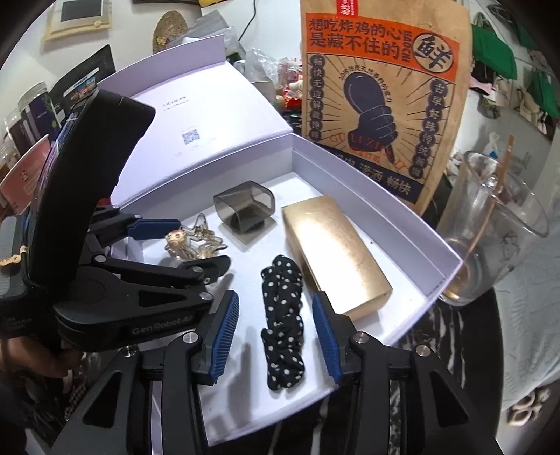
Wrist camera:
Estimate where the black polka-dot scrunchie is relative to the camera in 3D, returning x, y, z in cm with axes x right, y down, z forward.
(0.5, 5.1, 13.0)
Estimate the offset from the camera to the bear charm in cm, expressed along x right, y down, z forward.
(-7.4, 0.4, 18.0)
